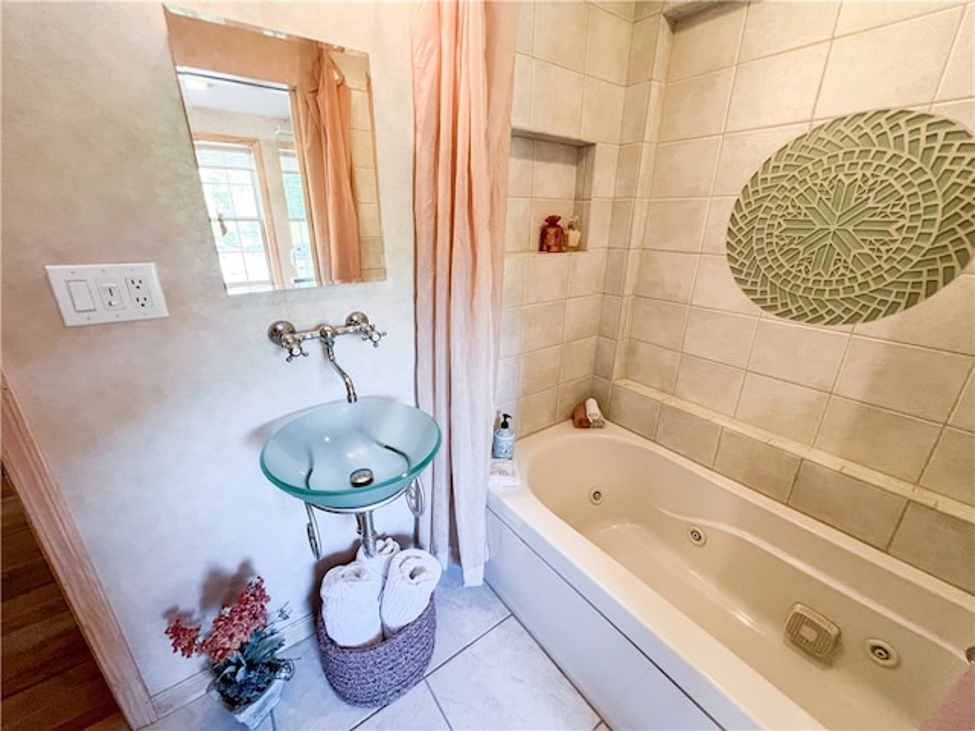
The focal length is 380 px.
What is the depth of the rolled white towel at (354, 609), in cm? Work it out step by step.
Opposite edges: (351, 561), (350, 648)
Actual span ≈ 24.4 cm
Apparent span = sqrt((351 - 350)^2 + (648 - 561)^2) = 87 px
Depth = focal length * actual span / apparent span = 380 * 24.4 / 87 = 106.6 cm
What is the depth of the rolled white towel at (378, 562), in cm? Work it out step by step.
Opposite edges: (392, 537), (373, 571)
Actual span ≈ 12.1 cm
Apparent span = sqrt((392 - 373)^2 + (571 - 537)^2) = 39 px
Depth = focal length * actual span / apparent span = 380 * 12.1 / 39 = 117.9 cm
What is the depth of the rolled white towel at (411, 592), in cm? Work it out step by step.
Opposite edges: (410, 548), (386, 636)
Actual span ≈ 26.9 cm
Apparent span = sqrt((410 - 386)^2 + (636 - 548)^2) = 91 px
Depth = focal length * actual span / apparent span = 380 * 26.9 / 91 = 112.3 cm
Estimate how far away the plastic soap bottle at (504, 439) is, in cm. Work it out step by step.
Opposite edges: (505, 413), (502, 459)
Actual span ≈ 18.5 cm
Apparent span = sqrt((505 - 502)^2 + (459 - 413)^2) = 46 px
Depth = focal length * actual span / apparent span = 380 * 18.5 / 46 = 152.8 cm
